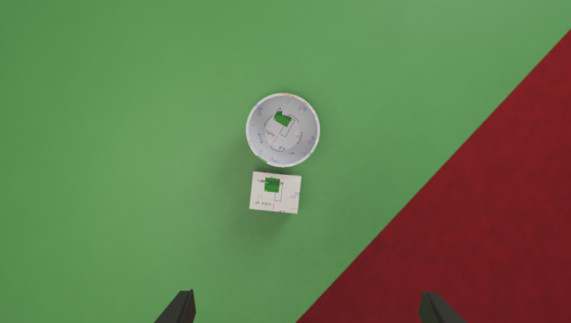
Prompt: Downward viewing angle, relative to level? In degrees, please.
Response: 88

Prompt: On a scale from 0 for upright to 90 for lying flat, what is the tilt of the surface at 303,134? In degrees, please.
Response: 39

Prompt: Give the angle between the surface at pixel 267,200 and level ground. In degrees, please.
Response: 0

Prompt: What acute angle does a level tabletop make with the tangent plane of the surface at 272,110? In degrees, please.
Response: 55

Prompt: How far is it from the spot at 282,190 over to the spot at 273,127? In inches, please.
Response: 3.8

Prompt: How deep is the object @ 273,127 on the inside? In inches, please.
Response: 1.8

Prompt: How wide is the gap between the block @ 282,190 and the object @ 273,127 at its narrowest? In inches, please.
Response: 0.5

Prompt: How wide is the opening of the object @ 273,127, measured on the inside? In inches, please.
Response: 3.7

